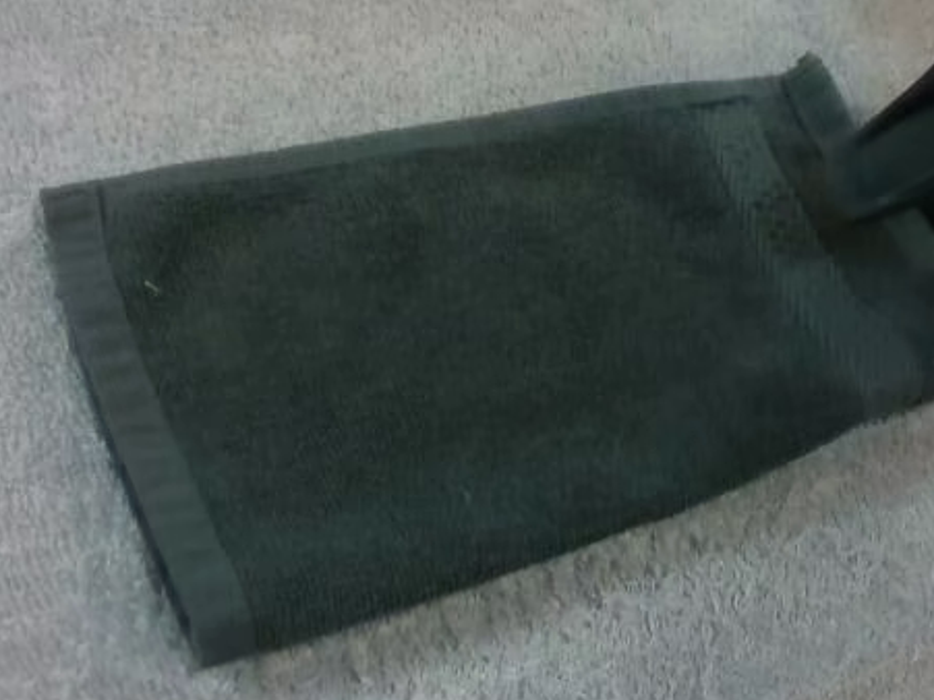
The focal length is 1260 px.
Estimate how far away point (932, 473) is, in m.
0.452
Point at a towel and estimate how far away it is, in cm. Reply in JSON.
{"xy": [518, 340], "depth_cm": 38.1}
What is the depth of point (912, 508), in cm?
44.2
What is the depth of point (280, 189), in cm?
37.4
